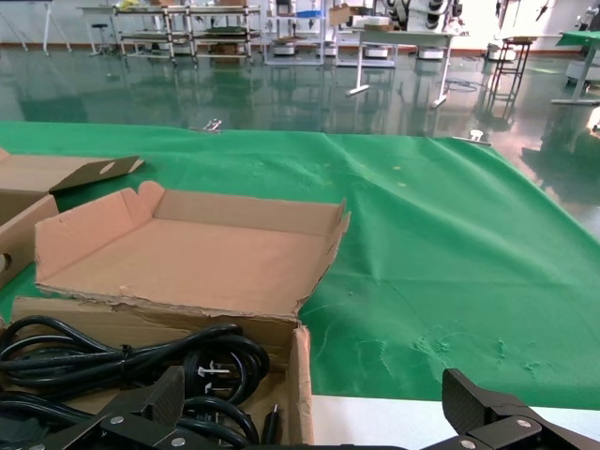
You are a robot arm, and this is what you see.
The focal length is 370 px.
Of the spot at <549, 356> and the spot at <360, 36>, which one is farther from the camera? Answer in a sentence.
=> The spot at <360, 36> lies farther out.
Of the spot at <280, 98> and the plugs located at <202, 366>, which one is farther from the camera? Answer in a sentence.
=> The spot at <280, 98> lies farther out.
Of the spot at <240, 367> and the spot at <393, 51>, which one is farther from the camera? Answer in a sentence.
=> The spot at <393, 51> lies farther out.
